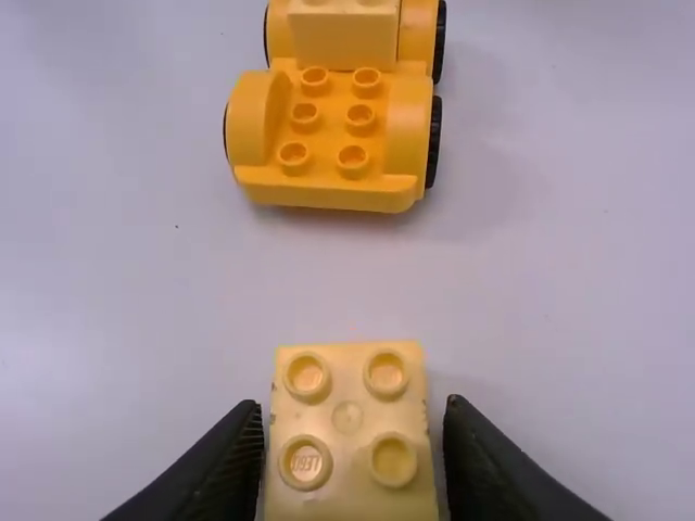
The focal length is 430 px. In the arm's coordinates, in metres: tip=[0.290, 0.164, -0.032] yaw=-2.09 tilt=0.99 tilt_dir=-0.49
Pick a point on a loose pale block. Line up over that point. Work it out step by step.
Loose pale block: at (348, 429)
Spot straight below the gripper: (351, 421)
Offset right in the picture ≈ 0.000 m
Offset up in the picture ≈ -0.004 m
Picture right, in the arm's axes = (cos(yaw), sin(yaw)) = (cos(-2.09), sin(-2.09)) = (-0.496, -0.868)
Picture up, in the arm's axes = (-sin(yaw), cos(yaw)) = (0.868, -0.496)
Move = offset right × picture right + offset up × picture up = 0.000 × (-0.496, -0.868) + (-0.004) × (0.868, -0.496) = (-0.003, 0.002) m
Target = tip + move = (0.290, 0.164) + (-0.003, 0.002) = (0.287, 0.166) m
Length of the move = √((-0.003)² + 0.002²) = 0.004 m
Lined up before moving (within 0.02 m)? 0.004 < 0.02, so yes
